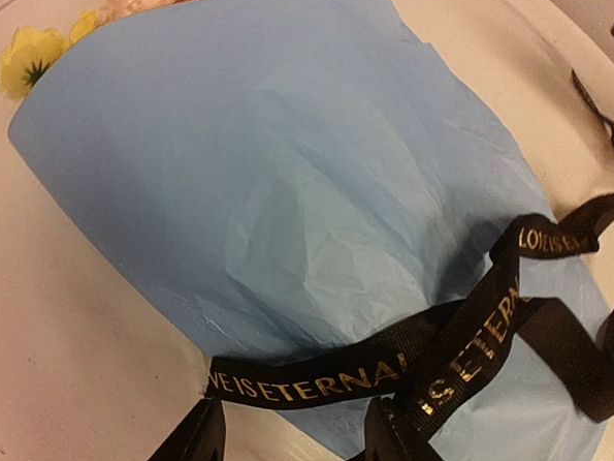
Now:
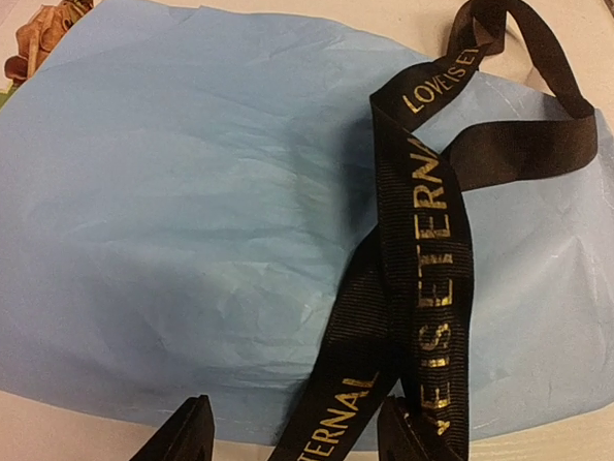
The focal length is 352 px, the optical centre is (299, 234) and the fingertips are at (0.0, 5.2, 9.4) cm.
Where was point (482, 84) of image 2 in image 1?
[573, 264]
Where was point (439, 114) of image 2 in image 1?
[536, 263]
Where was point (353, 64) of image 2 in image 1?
[509, 182]
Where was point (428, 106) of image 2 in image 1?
[529, 249]
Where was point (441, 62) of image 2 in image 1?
[554, 228]
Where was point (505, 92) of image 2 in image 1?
[583, 281]
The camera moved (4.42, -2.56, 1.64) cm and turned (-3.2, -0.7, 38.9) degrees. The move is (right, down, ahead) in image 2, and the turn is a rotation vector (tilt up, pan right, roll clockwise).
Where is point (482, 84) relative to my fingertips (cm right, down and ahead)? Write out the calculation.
Same point in image 1: (573, 264)
Lens distortion: too large to triangulate
Depth by eye ~ 16.4 cm
Right of the camera ~ 10.1 cm
Down from the camera ~ -8.3 cm
From the fingertips = (right, down, depth) - fingertips = (10.1, -8.3, 16.4) - (0.0, 5.2, 9.4) = (10.1, -13.5, 7.0) cm
Would closing now pinch that exact spot? no
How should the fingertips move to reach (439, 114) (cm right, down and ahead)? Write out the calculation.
Same point in image 1: (536, 263)
Lens distortion: too large to triangulate
Depth by eye ~ 15.2 cm
Right of the camera ~ 6.6 cm
Down from the camera ~ -5.7 cm
From the fingertips = (right, down, depth) - fingertips = (6.6, -5.7, 15.2) - (0.0, 5.2, 9.4) = (6.6, -10.9, 5.8) cm
Would closing now pinch that exact spot? no
